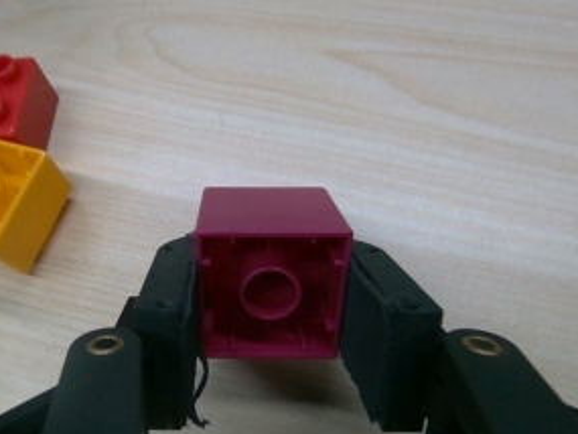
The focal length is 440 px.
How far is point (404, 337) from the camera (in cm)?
7.1
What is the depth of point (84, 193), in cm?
14.3
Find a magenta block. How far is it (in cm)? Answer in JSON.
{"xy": [272, 238], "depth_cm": 8.8}
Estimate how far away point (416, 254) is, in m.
0.125
